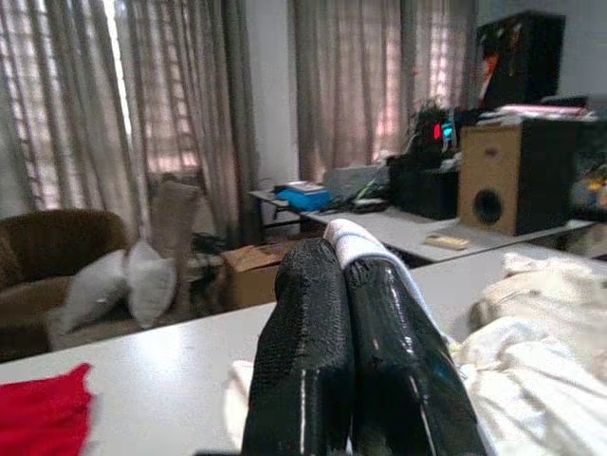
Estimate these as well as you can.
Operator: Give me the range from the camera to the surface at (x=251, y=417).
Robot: It's 0.059 m away.
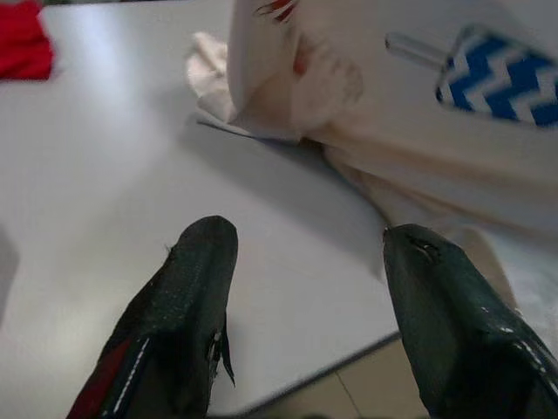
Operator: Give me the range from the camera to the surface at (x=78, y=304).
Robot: It's 0.200 m away.
